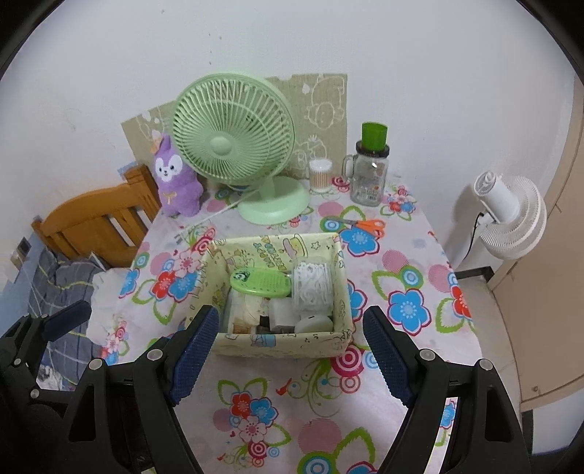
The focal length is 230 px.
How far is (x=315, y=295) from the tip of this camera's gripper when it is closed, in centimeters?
18.8

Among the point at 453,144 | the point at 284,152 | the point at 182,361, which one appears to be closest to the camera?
the point at 182,361

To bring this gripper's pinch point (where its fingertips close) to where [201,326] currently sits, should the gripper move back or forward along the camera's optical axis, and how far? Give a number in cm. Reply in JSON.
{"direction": "back", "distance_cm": 3.5}

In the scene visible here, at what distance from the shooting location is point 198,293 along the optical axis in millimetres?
284

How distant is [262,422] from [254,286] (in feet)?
0.661

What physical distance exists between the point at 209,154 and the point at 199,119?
64 mm

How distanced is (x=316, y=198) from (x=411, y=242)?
248mm

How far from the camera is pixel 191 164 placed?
0.381 meters

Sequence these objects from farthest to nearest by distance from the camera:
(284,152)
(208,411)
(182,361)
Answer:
(284,152) → (208,411) → (182,361)

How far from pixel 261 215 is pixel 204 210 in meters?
0.177

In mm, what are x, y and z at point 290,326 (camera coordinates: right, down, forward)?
(0, 107, 299)

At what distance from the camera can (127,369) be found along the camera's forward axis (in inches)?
2.47

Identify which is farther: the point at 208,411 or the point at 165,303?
the point at 165,303

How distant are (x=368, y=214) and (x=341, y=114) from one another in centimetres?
25.7

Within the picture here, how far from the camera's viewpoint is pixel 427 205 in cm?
68.1

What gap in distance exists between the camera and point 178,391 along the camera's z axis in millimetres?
62

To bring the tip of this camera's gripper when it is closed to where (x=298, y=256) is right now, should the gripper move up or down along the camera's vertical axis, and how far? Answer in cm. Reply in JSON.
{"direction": "up", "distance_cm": 2.6}

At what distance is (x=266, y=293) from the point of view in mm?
311

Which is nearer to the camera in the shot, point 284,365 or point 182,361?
point 182,361

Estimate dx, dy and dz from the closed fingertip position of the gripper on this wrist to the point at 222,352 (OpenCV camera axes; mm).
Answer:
(-98, 110, 157)

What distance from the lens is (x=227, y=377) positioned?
0.292m

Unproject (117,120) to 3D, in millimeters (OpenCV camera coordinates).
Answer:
(-487, -365, 410)

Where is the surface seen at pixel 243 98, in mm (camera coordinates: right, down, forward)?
(-65, -210, 257)

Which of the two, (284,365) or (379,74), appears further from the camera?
(379,74)

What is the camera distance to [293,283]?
33.4 centimetres

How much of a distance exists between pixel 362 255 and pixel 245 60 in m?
0.495

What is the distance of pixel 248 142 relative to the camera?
306mm
